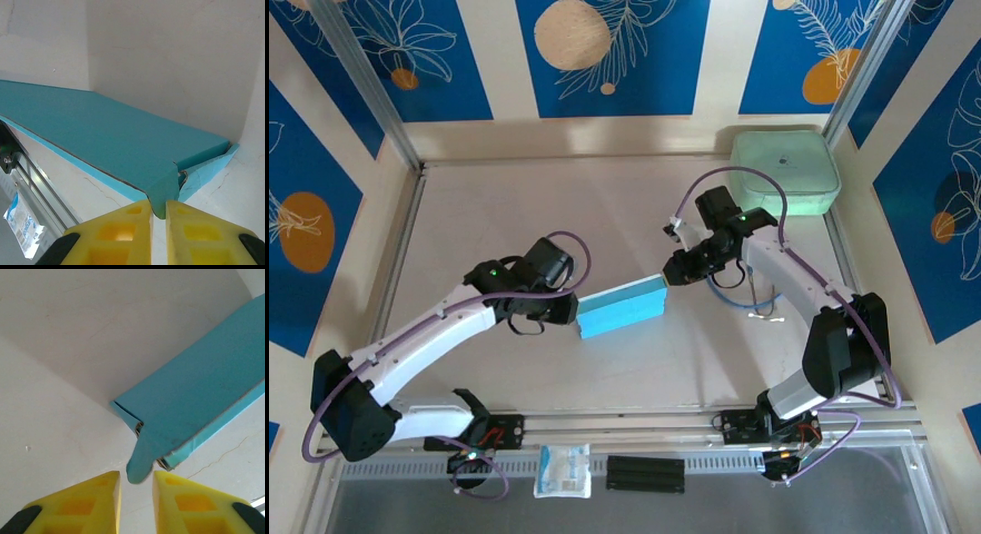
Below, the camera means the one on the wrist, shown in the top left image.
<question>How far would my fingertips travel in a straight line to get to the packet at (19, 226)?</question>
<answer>435 millimetres.</answer>
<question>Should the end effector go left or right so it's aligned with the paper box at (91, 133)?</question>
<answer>Left.</answer>
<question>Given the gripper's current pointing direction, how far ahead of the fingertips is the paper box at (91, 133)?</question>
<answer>66 millimetres.</answer>
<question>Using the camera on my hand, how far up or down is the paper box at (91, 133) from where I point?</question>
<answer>Up: 4 millimetres.</answer>
